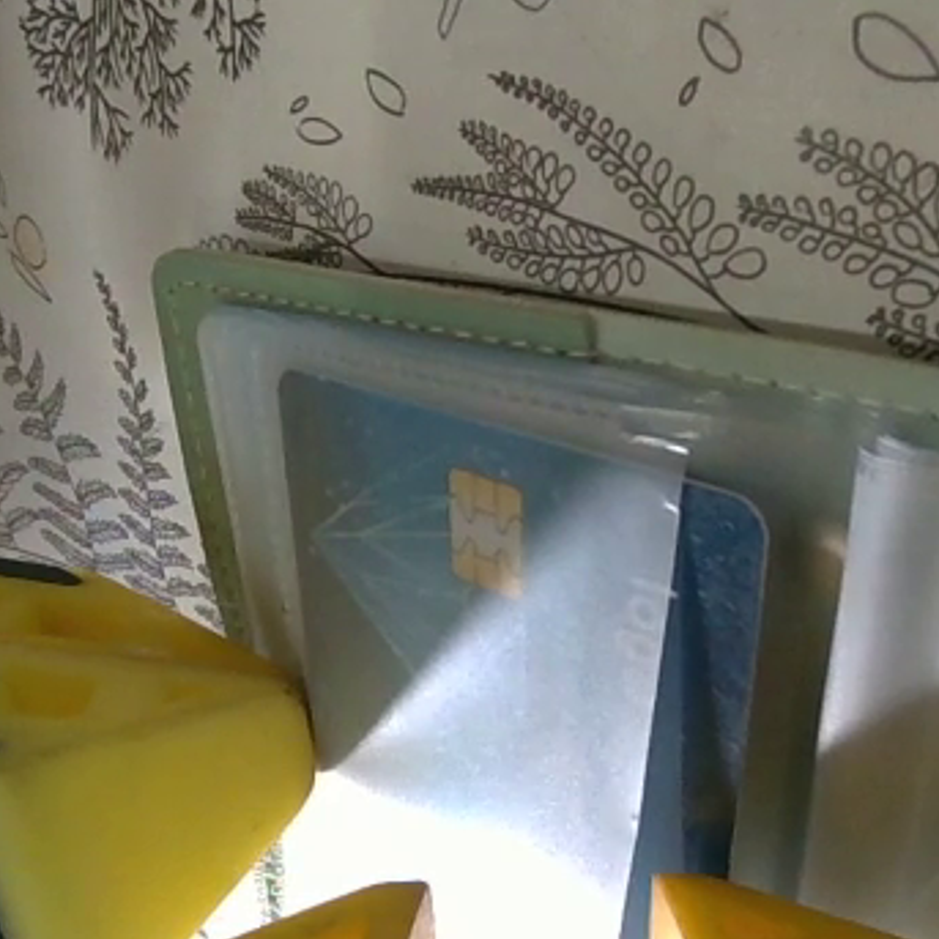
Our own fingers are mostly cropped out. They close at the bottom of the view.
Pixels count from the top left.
Prompt: Compute the left/right, up/down and forward/back components of the move to the blue credit card at pixel [422, 502], in the hand frame. No need to be exact.
Response: 1 cm to the left / 3 cm up / 3 cm forward

